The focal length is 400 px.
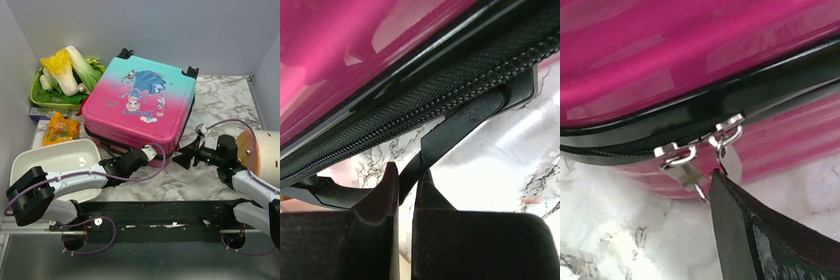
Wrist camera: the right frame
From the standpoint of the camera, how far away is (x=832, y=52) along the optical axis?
4.52 inches

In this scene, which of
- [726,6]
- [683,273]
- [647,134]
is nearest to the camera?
[726,6]

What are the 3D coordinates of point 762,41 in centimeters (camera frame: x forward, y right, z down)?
(10.8, 1.6, -2.6)

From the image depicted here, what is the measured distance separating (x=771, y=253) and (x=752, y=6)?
5.9 cm

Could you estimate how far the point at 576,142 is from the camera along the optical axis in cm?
12.7

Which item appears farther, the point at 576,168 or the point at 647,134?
the point at 576,168

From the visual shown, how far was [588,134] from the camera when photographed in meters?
0.12

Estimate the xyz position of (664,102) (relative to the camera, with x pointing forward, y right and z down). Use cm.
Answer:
(11.8, -1.1, -1.1)

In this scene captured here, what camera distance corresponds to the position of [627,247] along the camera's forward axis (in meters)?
0.25

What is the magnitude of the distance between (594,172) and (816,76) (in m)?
0.20

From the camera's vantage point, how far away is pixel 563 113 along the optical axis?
11.3 centimetres

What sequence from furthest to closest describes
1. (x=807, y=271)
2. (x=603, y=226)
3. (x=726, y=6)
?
(x=603, y=226) → (x=726, y=6) → (x=807, y=271)

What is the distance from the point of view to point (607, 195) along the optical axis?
0.27 m

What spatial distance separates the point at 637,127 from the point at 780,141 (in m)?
0.08

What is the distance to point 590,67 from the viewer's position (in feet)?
0.34

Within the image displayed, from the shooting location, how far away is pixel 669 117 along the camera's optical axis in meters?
0.12

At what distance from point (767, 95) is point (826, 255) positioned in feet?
0.18

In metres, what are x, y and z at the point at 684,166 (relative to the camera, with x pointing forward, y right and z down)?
(0.143, -0.006, 0.009)

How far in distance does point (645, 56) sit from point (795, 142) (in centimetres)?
10.9

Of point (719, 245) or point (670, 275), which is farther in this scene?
point (670, 275)

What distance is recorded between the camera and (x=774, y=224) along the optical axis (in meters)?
0.10

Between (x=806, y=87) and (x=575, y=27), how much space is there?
71 mm

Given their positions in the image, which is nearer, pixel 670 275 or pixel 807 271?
pixel 807 271
